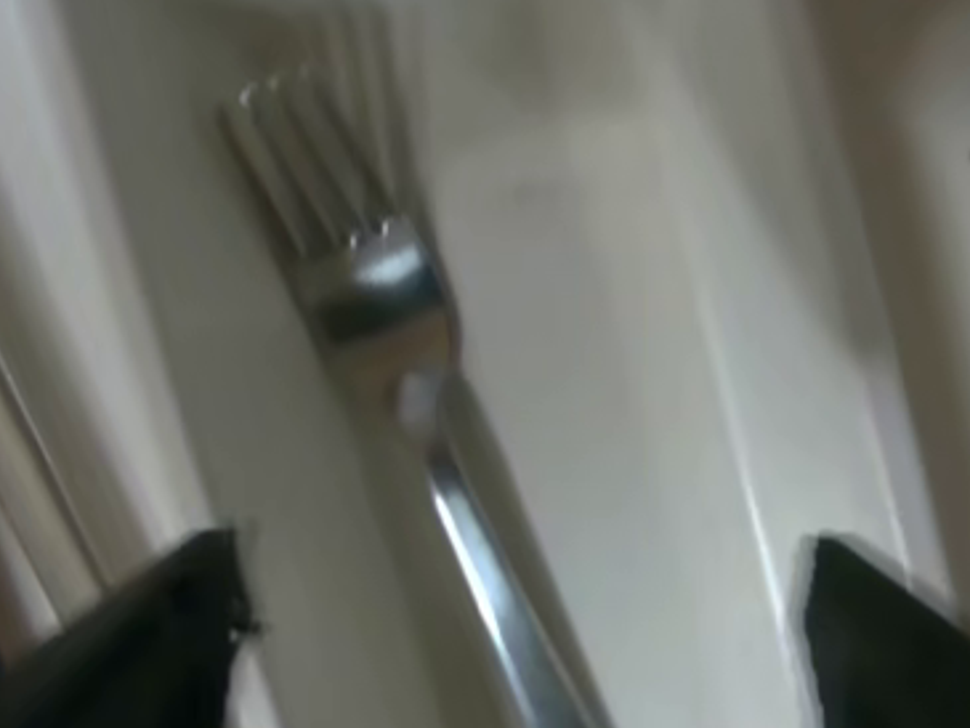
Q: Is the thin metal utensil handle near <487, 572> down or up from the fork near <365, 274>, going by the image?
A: down
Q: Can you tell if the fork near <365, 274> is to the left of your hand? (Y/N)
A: Y
